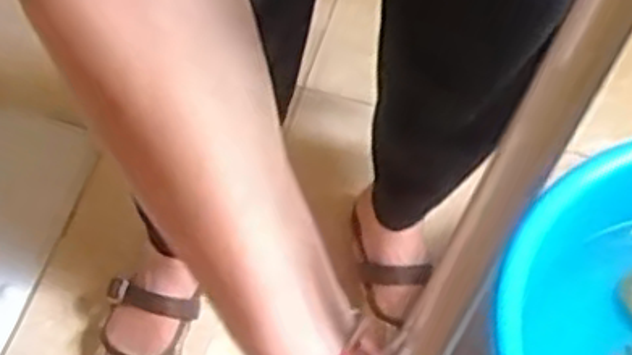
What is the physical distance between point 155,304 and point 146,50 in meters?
0.648

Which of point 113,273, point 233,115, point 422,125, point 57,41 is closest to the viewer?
point 57,41

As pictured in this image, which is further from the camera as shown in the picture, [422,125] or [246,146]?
[422,125]

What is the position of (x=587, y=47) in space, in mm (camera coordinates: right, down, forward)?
(88, -42, 319)

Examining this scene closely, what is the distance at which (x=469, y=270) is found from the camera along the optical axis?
367 mm

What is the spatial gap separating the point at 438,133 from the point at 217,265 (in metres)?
0.498

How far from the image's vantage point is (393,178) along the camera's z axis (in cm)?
92.4

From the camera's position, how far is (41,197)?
3.497 feet

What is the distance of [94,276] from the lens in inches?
39.74

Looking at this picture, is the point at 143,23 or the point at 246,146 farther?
the point at 246,146

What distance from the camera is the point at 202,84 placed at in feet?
1.091

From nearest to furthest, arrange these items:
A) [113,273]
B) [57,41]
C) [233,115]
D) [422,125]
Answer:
[57,41] → [233,115] → [422,125] → [113,273]

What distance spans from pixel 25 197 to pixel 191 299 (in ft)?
0.907

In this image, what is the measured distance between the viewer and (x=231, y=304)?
0.380 metres

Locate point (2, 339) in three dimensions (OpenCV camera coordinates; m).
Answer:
(-0.342, 0.177, 0.954)

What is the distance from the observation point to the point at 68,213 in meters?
1.053

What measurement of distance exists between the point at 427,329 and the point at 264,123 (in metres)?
0.116

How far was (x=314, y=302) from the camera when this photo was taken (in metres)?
0.397

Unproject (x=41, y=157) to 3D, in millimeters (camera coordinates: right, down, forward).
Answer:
(-337, -26, 1091)

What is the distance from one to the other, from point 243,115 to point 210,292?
0.080m

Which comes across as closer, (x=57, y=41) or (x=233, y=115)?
(x=57, y=41)

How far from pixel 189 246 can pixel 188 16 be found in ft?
0.308

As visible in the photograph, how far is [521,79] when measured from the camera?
28.60 inches
